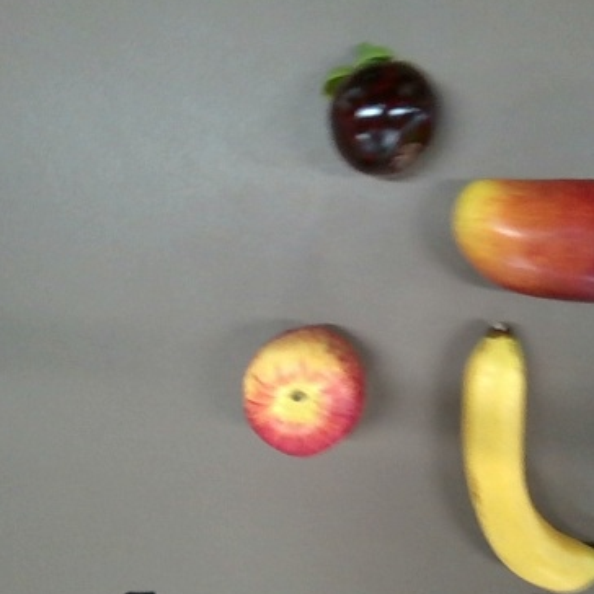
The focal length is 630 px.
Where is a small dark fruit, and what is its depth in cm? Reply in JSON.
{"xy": [382, 115], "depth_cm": 32.8}
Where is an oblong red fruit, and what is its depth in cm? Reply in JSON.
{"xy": [562, 239], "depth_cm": 33.2}
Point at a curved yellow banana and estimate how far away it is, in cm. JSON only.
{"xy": [518, 464], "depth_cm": 39.0}
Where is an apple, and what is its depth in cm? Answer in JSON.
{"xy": [305, 390], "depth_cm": 35.5}
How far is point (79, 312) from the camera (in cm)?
41.6
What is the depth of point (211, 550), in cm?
45.8
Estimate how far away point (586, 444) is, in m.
0.421
